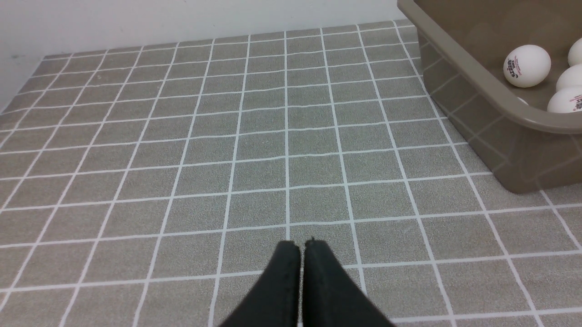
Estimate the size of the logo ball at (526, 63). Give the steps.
Real span ≈ 3.9 cm
Edges: (526, 44), (526, 87)
Apparent span = 87 - 44 = 43 px
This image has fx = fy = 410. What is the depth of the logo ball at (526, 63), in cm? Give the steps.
Depth = focal length × real span / apparent span = 410 × 3.9 / 43 = 37.2 cm
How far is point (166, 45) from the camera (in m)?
0.54
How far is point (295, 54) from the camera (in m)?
0.50
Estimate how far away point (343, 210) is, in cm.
30.6
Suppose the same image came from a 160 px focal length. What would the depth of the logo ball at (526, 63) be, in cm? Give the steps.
Depth = focal length × real span / apparent span = 160 × 3.9 / 43 = 14.5 cm
